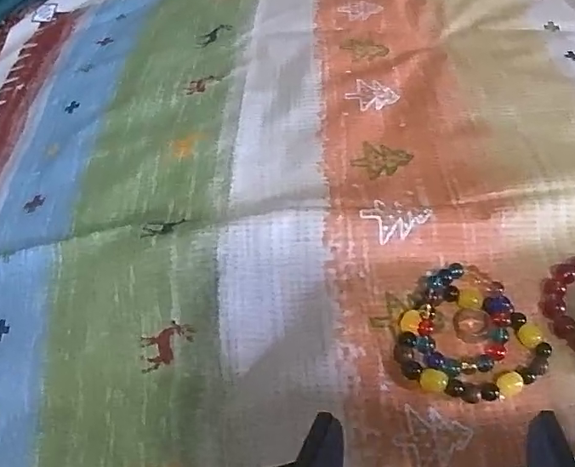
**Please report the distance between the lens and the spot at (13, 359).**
That's 30.0 cm.

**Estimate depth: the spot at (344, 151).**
36.7 cm or so.

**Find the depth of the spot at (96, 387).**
Depth: 27.8 cm.

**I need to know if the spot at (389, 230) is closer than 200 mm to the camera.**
No

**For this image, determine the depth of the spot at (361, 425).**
The depth is 23.9 cm.

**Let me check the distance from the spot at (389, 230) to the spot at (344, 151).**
I'd say 8.6 cm.

